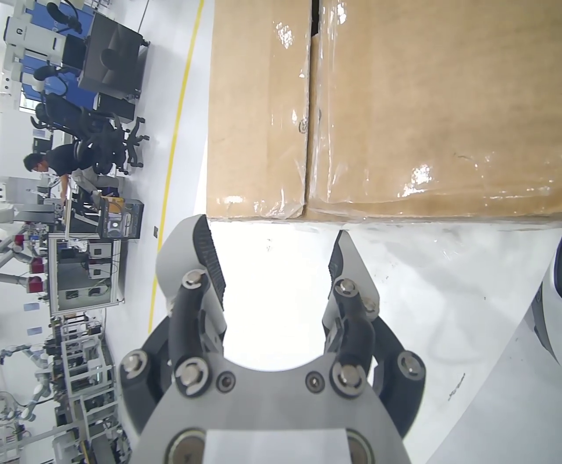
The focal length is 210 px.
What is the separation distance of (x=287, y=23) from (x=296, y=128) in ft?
0.271

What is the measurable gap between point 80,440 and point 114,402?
95.8 centimetres

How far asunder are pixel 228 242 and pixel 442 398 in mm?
414

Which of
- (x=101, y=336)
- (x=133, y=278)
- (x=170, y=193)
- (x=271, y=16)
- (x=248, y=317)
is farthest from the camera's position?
(x=101, y=336)

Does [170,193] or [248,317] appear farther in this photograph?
[170,193]

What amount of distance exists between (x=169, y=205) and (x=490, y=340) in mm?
2362

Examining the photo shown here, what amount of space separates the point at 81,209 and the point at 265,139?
10.893 ft

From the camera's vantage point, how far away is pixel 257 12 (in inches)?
6.44

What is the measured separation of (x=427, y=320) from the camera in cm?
22.3

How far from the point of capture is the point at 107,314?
4.132 meters

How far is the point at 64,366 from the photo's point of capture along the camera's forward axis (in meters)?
3.506

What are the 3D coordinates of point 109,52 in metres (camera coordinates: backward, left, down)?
(-2.472, 2.130, -2.364)

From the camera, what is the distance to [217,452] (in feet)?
0.161

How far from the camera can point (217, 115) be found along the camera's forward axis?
0.653ft

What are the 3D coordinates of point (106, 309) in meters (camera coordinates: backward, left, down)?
(-4.179, 3.480, 1.534)

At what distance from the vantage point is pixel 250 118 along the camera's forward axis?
6.72 inches

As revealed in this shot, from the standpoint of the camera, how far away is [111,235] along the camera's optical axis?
2520mm

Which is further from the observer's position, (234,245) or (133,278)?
(133,278)

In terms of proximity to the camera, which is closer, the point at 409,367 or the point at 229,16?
the point at 409,367

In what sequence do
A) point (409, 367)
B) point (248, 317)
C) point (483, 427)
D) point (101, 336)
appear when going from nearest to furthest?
point (409, 367) < point (483, 427) < point (248, 317) < point (101, 336)

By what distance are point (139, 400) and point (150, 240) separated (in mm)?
2791

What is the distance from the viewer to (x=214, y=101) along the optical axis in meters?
0.201

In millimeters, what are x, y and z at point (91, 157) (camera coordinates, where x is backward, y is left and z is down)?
(-2458, 2239, -954)
